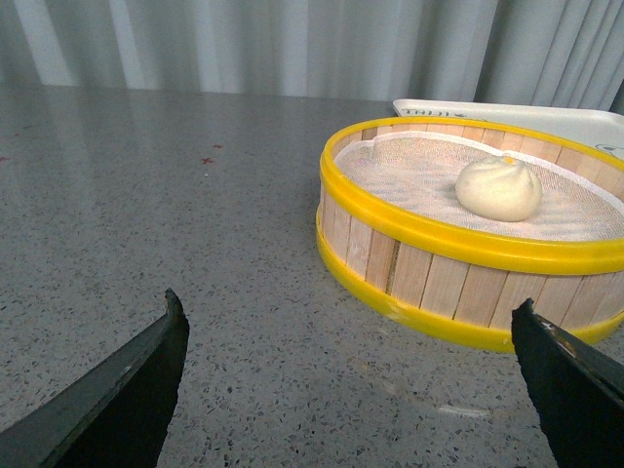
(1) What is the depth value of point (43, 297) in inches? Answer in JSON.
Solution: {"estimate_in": 8.8}
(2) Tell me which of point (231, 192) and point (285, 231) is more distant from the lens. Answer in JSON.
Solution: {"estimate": "point (231, 192)"}
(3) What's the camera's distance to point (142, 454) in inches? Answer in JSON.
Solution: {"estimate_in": 3.1}
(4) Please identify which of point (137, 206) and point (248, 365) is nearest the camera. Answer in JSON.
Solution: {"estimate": "point (248, 365)"}
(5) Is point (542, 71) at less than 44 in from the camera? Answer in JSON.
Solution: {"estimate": true}
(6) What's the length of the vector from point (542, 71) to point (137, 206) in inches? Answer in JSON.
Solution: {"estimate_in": 27.7}
